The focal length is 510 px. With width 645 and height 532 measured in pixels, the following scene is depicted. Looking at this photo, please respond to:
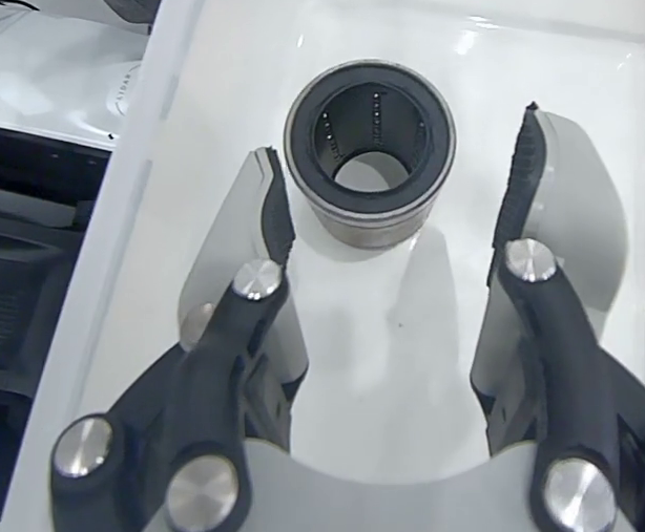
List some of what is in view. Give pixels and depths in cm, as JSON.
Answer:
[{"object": "black bearing", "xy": [371, 164], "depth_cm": 20.4}]

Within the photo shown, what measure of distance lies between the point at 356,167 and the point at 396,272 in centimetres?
4.6

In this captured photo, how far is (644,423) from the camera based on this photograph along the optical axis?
74mm

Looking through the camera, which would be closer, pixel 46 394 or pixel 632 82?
pixel 46 394

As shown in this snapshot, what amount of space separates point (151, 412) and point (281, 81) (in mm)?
172

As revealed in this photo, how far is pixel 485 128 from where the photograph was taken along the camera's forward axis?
21.2 cm

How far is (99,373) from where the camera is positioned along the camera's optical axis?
13.0 centimetres

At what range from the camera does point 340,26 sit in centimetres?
22.4

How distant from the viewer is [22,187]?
0.63 m

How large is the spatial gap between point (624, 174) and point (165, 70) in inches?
7.44

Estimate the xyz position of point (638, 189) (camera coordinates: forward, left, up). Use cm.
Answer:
(20.2, -13.8, 3.0)

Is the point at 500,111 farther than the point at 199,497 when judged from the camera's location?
Yes

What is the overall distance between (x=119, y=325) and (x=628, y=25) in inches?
9.13

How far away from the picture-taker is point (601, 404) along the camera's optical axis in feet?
0.22

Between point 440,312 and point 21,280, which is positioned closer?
point 440,312

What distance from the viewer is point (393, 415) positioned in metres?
0.21

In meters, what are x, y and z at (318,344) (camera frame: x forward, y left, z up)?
(0.214, 0.002, -0.031)

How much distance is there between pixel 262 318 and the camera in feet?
0.29
